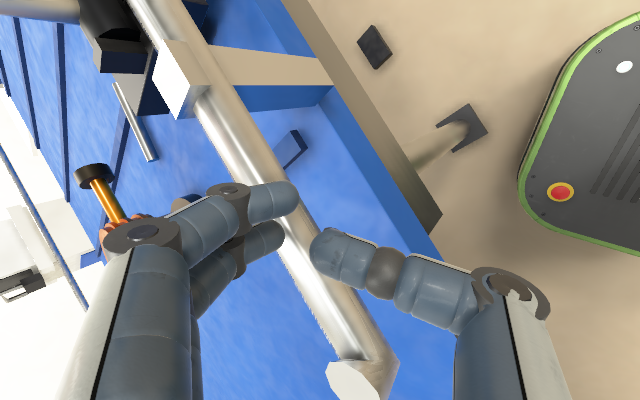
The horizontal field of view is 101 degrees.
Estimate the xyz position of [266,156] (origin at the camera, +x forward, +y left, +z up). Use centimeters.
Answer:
(15.2, 3.1, 2.5)

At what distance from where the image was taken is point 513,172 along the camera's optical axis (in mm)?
892

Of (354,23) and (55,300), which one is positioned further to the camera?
(55,300)

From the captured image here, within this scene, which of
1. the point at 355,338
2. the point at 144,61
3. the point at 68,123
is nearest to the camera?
the point at 355,338

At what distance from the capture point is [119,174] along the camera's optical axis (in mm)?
691

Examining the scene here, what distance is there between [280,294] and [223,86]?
0.338m

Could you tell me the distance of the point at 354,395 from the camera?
144 millimetres

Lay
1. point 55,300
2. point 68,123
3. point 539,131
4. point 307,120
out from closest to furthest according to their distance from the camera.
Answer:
point 307,120 → point 539,131 → point 68,123 → point 55,300

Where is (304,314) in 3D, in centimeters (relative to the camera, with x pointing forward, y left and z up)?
(39.4, 2.3, -17.0)

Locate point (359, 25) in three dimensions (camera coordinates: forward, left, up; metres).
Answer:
(1.034, -0.154, 0.680)

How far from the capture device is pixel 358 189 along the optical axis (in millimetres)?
267

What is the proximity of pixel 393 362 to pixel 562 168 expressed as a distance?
726 millimetres

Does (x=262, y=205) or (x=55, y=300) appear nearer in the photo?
(x=262, y=205)

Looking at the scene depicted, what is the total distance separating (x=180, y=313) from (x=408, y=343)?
0.989ft

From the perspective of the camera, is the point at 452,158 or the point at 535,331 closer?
the point at 535,331

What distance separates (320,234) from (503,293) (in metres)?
0.058

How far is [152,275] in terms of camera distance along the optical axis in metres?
0.057

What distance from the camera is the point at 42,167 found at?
13.140 ft

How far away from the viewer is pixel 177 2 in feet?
0.521

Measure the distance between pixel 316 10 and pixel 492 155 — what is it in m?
0.909

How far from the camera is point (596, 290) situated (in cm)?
86.1

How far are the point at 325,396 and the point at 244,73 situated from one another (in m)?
0.483

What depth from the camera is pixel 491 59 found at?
32.74 inches
